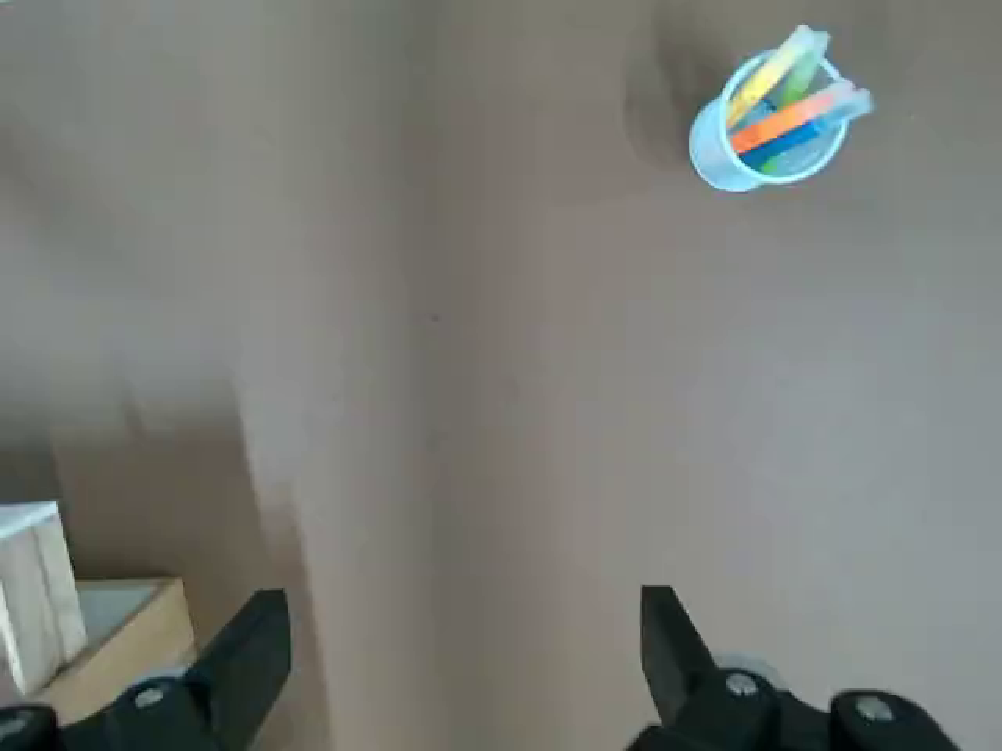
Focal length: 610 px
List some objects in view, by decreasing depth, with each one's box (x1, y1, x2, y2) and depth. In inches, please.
white wooden block: [0, 501, 86, 695]; 19.1 in
light blue cup: [689, 50, 849, 192]; 19.1 in
blue marker: [741, 89, 872, 174]; 18.8 in
orange marker: [730, 80, 853, 155]; 17.4 in
green marker: [773, 31, 830, 110]; 16.7 in
yellow marker: [726, 25, 814, 130]; 15.6 in

